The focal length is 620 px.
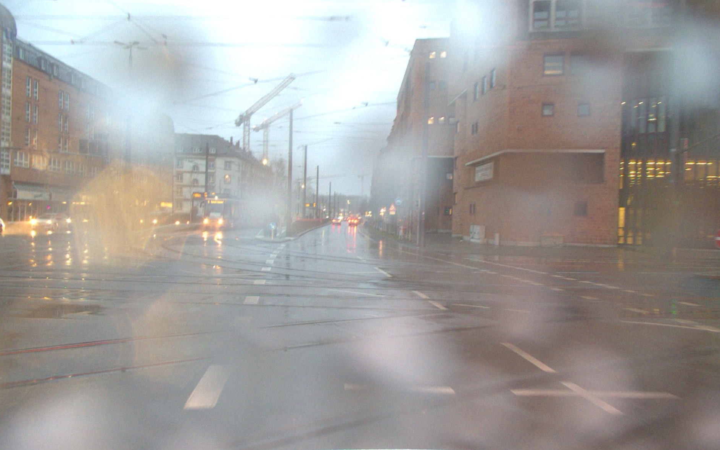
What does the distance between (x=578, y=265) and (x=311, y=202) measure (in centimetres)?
1944

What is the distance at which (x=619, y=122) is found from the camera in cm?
4216

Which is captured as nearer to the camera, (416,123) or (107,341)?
(107,341)

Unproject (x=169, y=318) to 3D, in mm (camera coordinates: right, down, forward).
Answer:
(-2898, 1353, 9411)

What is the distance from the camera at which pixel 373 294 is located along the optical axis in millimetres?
12989

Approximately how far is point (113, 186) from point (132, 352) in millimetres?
41121

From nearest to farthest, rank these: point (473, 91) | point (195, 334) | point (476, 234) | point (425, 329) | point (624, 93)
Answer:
point (195, 334) < point (425, 329) < point (624, 93) < point (476, 234) < point (473, 91)

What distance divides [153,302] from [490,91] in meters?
41.1

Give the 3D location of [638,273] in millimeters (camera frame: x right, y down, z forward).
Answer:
(8866, 1459, 19551)

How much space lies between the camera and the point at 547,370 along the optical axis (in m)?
6.67

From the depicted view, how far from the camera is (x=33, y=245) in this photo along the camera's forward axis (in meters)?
37.7

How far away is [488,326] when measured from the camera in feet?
30.8

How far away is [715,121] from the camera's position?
3933cm

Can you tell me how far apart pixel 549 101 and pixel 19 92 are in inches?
2268

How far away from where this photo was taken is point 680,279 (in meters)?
17.9

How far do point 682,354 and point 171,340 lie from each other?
640 cm

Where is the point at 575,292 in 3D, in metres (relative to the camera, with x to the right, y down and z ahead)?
(4.93, 1.46, 14.08)

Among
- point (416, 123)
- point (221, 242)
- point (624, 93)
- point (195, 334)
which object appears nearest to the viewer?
point (195, 334)

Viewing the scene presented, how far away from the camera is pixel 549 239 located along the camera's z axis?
42.0m

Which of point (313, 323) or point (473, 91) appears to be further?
point (473, 91)

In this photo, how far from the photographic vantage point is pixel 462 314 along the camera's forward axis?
1039 centimetres

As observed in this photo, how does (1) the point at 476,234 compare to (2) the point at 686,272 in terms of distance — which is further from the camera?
(1) the point at 476,234

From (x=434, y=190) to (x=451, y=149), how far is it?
705 centimetres
